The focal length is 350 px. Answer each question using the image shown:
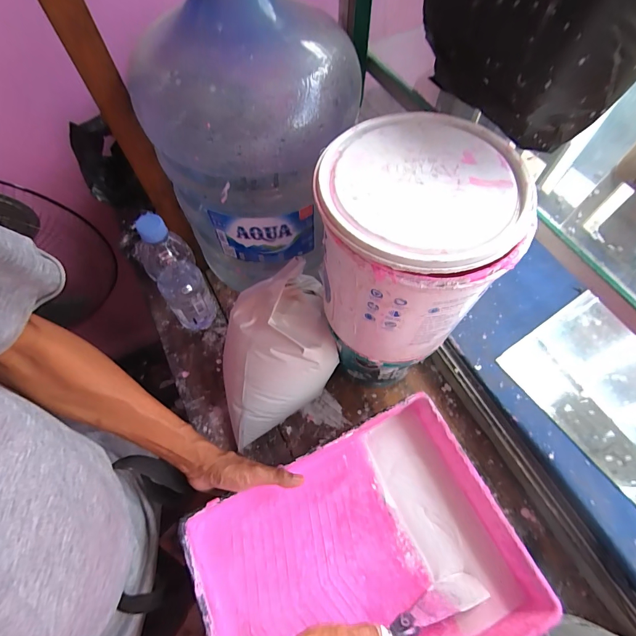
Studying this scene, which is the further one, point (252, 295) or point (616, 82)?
point (252, 295)

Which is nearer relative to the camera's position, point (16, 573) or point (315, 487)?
point (16, 573)

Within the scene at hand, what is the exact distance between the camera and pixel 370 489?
0.473 meters

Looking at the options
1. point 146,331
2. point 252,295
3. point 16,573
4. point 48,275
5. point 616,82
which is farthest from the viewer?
point 146,331

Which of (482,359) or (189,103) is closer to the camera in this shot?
(189,103)

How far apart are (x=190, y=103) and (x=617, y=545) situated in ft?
2.263

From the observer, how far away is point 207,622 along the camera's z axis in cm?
35.9

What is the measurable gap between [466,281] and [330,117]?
0.748 feet

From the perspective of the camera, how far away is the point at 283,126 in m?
0.342

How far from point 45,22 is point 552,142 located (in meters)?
0.639

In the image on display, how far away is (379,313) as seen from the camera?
13.02 inches

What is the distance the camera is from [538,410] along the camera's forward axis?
0.521 metres

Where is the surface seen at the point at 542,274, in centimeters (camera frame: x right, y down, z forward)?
(42.7, -8.3, 66.5)

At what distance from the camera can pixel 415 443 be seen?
510mm

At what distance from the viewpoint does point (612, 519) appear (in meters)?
0.442

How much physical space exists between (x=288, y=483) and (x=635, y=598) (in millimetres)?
427

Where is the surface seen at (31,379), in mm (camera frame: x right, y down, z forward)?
(-266, 57, 325)

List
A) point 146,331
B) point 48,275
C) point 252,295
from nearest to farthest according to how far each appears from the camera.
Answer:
1. point 48,275
2. point 252,295
3. point 146,331

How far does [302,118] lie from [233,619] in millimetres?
538

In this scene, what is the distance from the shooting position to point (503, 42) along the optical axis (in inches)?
12.43

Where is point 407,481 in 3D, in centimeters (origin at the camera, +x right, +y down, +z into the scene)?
(12.4, 22.8, 48.7)

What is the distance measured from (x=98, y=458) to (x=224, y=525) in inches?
6.85

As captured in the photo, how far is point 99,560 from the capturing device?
28.5 centimetres
